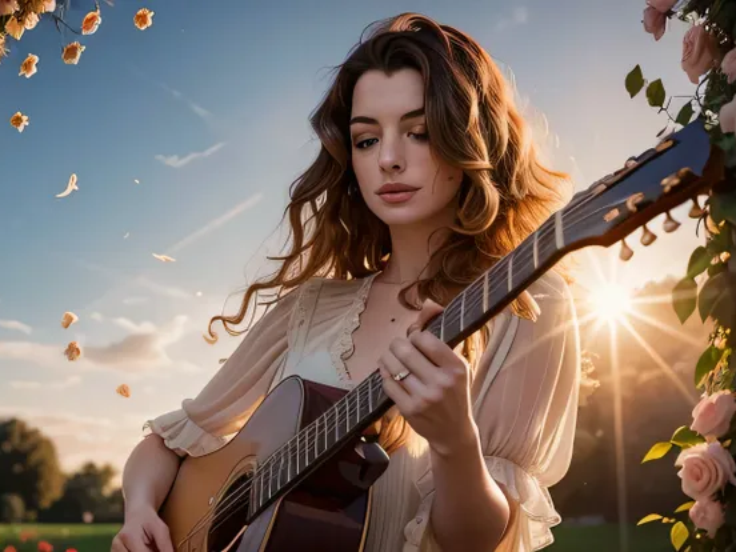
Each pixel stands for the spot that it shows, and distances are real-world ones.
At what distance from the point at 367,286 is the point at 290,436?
2.16 feet

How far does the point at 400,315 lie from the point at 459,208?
33 cm

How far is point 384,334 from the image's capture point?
2.56 m

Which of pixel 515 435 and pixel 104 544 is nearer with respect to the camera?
pixel 515 435

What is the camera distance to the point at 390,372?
1.85 meters

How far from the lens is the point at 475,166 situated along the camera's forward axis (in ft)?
8.02

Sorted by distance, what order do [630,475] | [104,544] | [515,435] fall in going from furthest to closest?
1. [104,544]
2. [630,475]
3. [515,435]

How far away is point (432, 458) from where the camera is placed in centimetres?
200

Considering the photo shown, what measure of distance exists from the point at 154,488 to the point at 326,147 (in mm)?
1117

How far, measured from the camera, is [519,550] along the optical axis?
2208 mm

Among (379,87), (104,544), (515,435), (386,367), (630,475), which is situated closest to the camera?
(386,367)

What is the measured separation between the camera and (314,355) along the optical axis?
2605 millimetres

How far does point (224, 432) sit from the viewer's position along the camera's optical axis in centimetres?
285

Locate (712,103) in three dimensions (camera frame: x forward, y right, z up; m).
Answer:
(1.95, 0.71, 0.35)

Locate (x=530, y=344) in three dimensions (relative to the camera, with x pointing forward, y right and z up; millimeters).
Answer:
(2258, 388, -165)

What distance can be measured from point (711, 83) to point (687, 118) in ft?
0.29

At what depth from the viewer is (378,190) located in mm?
2547

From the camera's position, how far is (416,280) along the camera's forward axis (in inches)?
102

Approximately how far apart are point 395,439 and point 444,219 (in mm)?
652

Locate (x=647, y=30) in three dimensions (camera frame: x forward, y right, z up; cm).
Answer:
(219, 65, 57)

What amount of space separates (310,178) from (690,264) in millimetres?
1285

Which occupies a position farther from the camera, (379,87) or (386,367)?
(379,87)

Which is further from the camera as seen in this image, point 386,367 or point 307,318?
point 307,318
